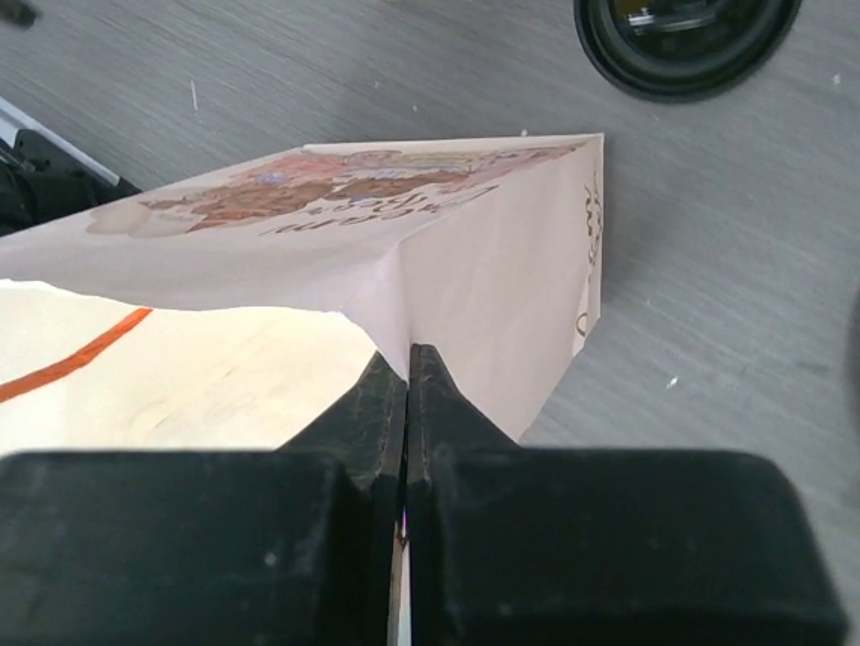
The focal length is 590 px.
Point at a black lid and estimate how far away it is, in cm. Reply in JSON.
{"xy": [682, 6], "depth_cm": 23.3}
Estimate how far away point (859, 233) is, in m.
0.324
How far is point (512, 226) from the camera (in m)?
0.205
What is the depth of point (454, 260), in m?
0.163
